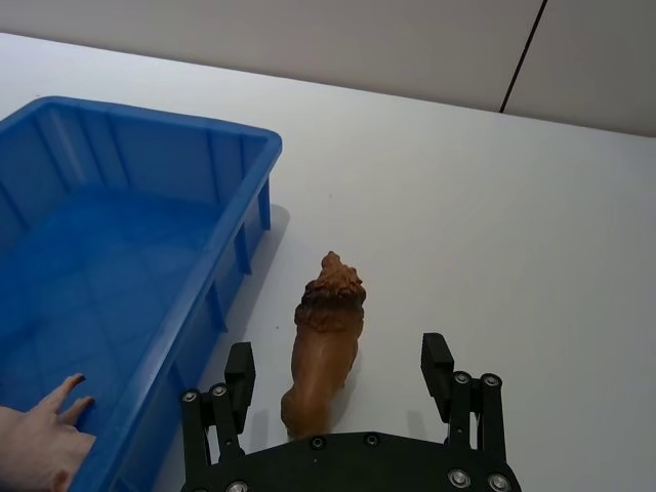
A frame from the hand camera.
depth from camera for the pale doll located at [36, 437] 16.5 centimetres
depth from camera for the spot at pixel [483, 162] 40.6 centimetres
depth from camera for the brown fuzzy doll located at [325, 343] 18.6 centimetres
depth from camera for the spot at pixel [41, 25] 52.0 centimetres
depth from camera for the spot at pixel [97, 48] 52.8 centimetres
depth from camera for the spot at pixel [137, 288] 26.3 centimetres
